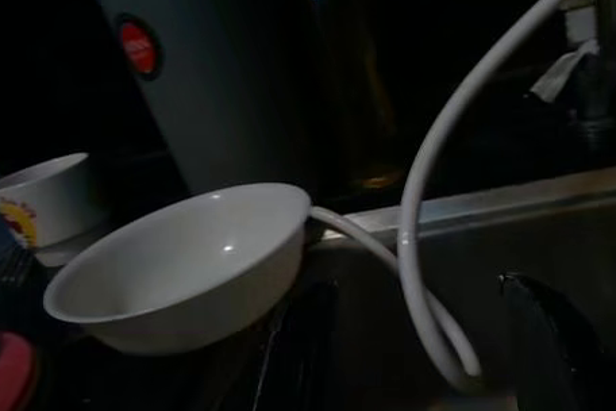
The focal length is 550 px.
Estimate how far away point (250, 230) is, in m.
0.37
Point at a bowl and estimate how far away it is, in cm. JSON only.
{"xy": [181, 264], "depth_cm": 37.9}
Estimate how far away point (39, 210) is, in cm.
46.5
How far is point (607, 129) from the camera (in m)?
0.45
